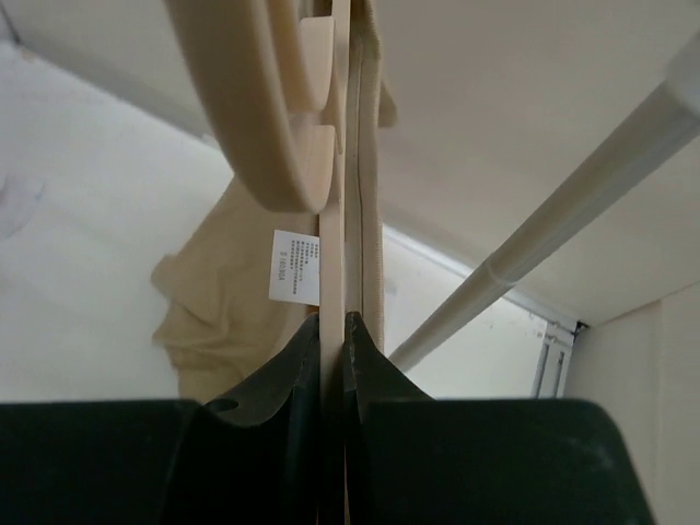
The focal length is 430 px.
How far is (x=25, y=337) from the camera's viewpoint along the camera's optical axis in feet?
1.850

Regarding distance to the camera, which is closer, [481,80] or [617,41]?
[617,41]

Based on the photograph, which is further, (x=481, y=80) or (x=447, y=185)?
(x=447, y=185)

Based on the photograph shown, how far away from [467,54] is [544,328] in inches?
19.22

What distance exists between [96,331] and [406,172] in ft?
1.632

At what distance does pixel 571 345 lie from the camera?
0.761m

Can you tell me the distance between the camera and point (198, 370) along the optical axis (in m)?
0.593

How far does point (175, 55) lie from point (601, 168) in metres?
0.693

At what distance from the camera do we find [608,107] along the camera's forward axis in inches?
17.78

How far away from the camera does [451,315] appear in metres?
0.296

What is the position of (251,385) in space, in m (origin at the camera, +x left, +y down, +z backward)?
(0.020, 0.024, -0.085)

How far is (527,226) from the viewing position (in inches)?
8.22

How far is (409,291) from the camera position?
717 mm

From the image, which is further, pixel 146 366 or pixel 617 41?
pixel 146 366

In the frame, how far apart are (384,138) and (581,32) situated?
280mm

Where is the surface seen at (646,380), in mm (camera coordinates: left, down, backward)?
(-408, 158, -591)

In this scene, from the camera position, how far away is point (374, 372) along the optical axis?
9.1cm
